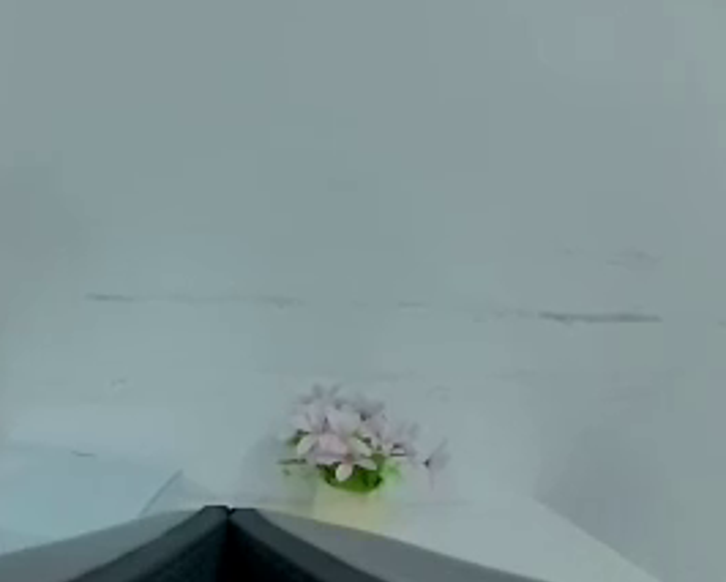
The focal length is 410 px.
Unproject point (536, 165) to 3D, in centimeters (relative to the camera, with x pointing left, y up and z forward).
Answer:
(-29.6, 20.7, 70.1)

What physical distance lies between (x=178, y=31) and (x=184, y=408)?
0.614m

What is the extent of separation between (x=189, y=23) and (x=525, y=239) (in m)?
0.649

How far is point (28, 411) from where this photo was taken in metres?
0.484

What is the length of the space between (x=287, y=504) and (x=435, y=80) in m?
0.710

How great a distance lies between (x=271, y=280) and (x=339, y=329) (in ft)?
0.403

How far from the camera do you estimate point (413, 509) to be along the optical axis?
0.600 m

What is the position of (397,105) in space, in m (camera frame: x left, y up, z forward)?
(-0.064, 0.293, 0.650)

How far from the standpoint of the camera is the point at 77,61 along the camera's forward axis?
531 millimetres

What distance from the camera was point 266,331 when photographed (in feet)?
1.908

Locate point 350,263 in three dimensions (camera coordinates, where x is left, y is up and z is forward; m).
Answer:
(0.017, 0.040, 0.616)

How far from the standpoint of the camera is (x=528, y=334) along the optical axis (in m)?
0.676

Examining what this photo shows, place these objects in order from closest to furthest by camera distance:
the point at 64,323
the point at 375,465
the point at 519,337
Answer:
the point at 375,465
the point at 64,323
the point at 519,337

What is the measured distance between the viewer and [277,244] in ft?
1.945

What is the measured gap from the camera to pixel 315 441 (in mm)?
476

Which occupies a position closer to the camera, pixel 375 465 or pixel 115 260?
pixel 375 465

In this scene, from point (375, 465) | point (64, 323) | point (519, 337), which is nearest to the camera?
point (375, 465)

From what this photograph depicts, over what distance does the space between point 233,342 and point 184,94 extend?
399 millimetres

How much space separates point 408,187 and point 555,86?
0.364 meters

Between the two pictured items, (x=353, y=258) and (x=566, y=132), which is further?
(x=566, y=132)

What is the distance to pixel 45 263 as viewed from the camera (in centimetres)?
50.5

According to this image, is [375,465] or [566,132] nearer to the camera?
[375,465]

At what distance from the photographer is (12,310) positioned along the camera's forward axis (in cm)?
48.7
